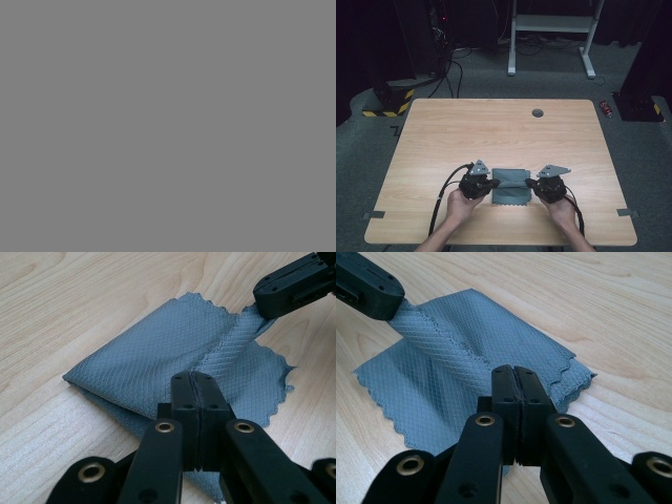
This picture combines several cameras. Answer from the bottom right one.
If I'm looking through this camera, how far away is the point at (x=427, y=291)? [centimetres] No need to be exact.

Roughly 23 centimetres from the viewpoint.

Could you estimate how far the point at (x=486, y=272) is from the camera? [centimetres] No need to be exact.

The depth is 24 centimetres.

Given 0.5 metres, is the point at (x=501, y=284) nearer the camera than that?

Yep

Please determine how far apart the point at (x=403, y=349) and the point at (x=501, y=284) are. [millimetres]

Approximately 116 millimetres.

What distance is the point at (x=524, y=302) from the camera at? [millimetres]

212 millimetres from the camera.

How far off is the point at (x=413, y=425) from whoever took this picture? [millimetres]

It's about 151 millimetres away.

